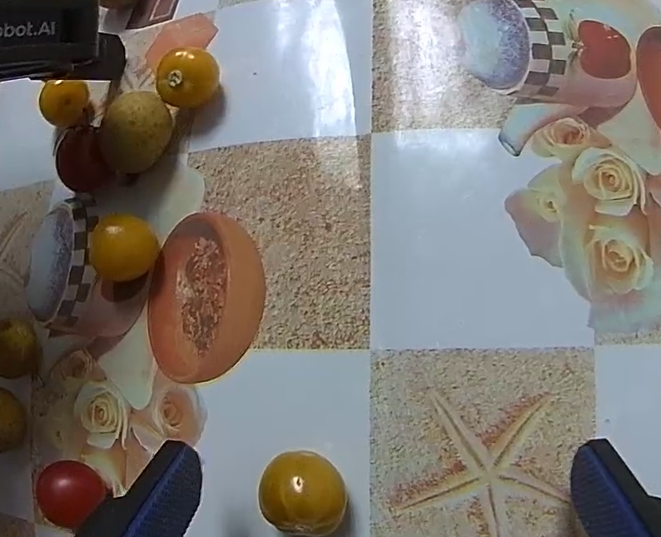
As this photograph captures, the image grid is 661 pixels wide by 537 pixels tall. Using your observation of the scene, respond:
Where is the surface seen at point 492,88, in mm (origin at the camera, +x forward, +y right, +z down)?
(150, 50, -58)

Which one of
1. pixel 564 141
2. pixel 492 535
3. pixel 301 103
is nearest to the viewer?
pixel 492 535

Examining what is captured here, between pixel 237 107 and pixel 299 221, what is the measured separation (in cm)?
5.0

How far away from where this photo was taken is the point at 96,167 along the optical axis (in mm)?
164

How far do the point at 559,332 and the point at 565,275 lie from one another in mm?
16

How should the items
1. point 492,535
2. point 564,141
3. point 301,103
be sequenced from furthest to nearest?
point 301,103 > point 564,141 > point 492,535

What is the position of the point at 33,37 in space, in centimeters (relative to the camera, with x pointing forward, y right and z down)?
(11.8, -8.6, -6.7)

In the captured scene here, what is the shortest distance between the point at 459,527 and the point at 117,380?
0.115m

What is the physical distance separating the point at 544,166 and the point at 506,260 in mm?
32

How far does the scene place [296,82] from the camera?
16.6 cm

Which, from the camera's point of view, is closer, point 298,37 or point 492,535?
point 492,535

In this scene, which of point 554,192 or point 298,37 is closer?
point 554,192

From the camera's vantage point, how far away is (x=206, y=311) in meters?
0.153

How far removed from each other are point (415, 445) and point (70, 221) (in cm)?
14.5

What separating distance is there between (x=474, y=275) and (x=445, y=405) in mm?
36

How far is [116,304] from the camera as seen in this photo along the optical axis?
16.2cm

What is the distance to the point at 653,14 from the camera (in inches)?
5.74

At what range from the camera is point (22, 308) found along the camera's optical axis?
172 millimetres

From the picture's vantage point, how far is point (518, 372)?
12.9 cm

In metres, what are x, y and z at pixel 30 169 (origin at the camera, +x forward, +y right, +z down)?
(0.189, -0.128, -0.044)

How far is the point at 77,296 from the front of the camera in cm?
16.7

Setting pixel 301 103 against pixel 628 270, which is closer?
pixel 628 270

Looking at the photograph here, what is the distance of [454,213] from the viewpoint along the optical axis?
0.143 metres
